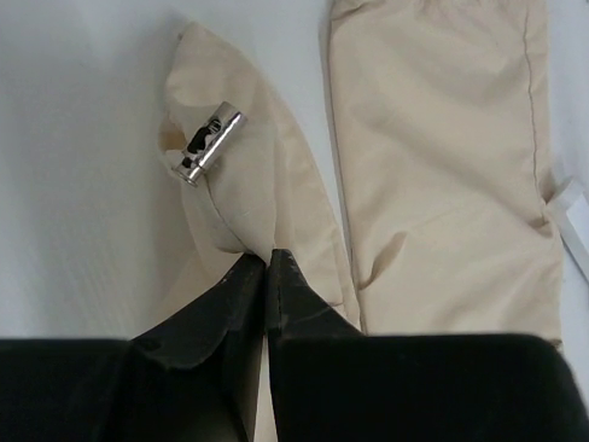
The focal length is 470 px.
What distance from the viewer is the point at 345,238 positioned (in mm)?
348

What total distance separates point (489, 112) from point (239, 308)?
355 mm

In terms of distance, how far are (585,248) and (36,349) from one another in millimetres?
510

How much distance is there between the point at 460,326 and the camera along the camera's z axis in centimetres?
41.2

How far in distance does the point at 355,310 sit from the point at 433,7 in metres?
0.230

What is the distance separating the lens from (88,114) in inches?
10.05

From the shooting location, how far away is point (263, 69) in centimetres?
29.6

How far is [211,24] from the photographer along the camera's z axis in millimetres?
277

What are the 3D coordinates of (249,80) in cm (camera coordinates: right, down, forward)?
(-2.5, -7.8, 26.0)

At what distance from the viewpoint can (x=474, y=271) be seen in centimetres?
41.1

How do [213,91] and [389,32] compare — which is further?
[389,32]

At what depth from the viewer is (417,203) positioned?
0.368 m

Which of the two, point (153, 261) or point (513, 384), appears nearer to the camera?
point (513, 384)

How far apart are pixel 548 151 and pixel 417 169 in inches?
6.04

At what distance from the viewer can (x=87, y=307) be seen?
0.888 ft

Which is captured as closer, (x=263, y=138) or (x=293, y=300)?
(x=293, y=300)

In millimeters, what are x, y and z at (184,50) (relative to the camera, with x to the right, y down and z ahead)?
(-59, -91, 249)

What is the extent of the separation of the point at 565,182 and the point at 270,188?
383 millimetres

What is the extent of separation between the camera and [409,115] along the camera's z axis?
350 mm

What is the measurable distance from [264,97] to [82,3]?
108 mm

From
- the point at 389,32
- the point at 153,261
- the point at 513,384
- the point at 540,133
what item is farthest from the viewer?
the point at 540,133

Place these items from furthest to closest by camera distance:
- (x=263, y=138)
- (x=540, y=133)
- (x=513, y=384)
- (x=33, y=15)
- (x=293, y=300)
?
(x=540, y=133)
(x=33, y=15)
(x=263, y=138)
(x=293, y=300)
(x=513, y=384)

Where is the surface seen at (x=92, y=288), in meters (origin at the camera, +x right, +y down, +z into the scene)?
(-0.116, 0.038, 0.270)
